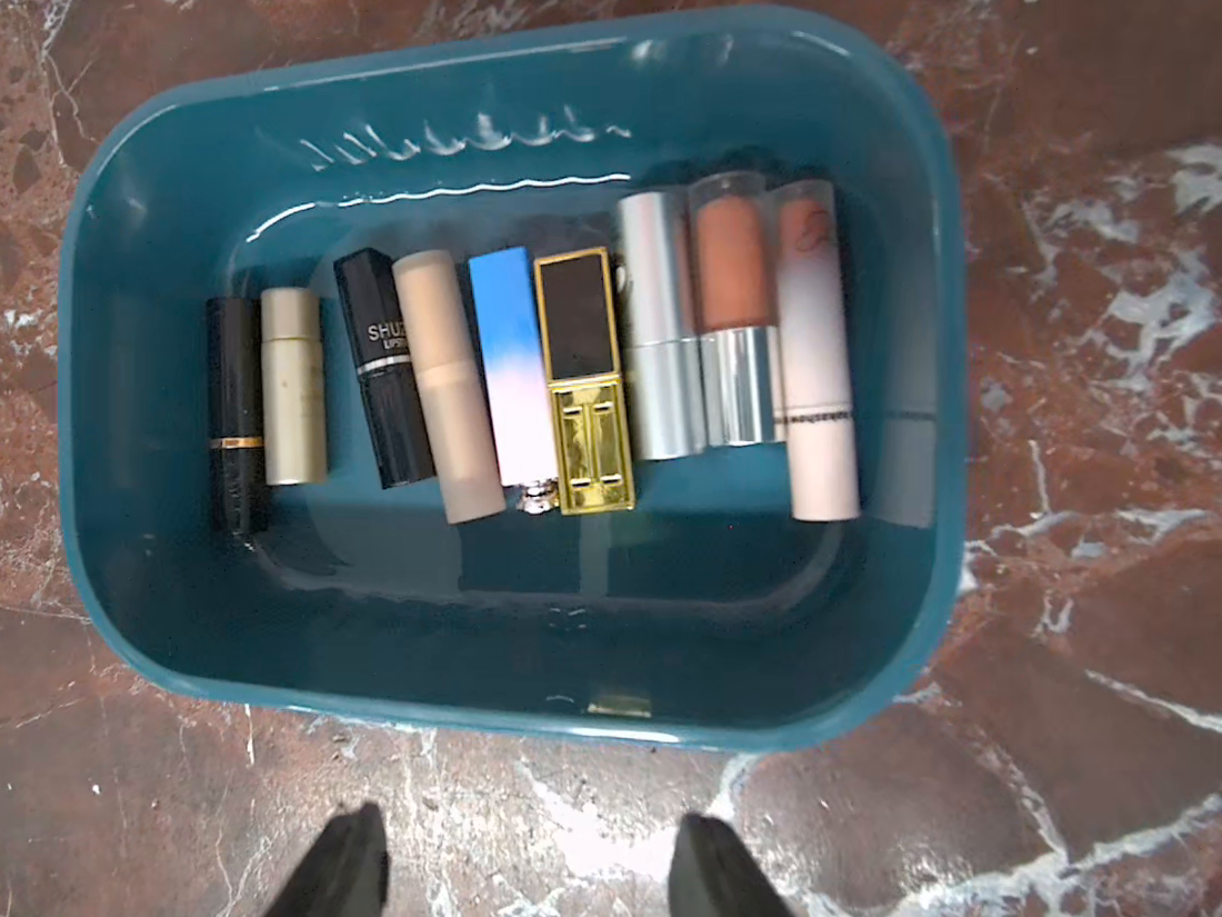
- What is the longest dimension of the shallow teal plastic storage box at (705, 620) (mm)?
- about 246 millimetres
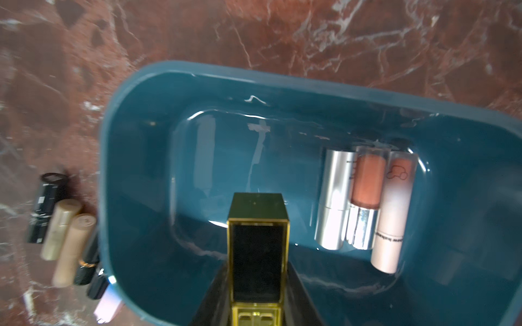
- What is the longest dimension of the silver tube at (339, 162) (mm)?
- about 74 millimetres
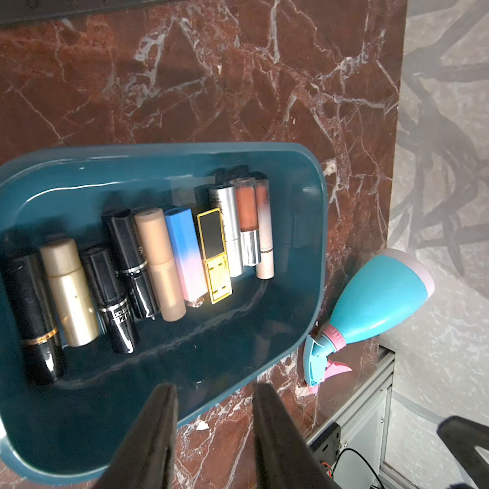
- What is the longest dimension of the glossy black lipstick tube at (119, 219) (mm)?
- about 77 millimetres
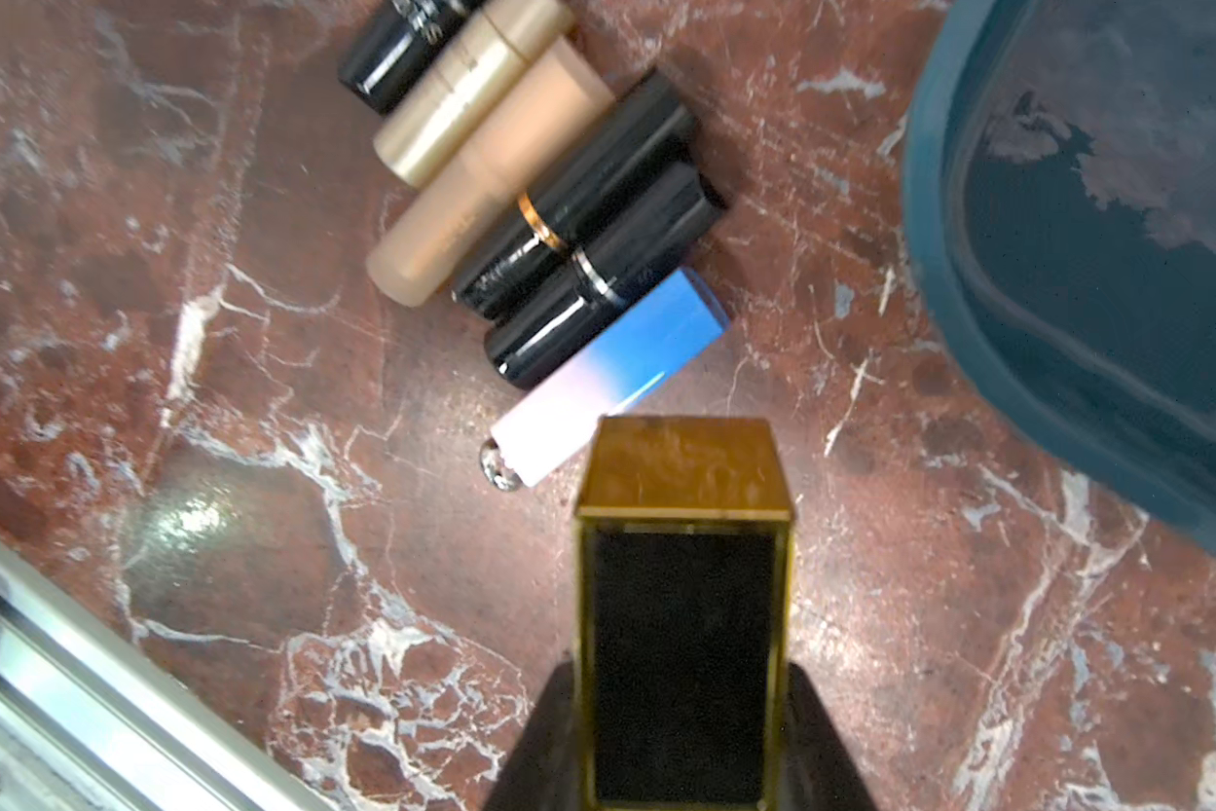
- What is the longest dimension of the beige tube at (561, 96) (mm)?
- about 84 millimetres
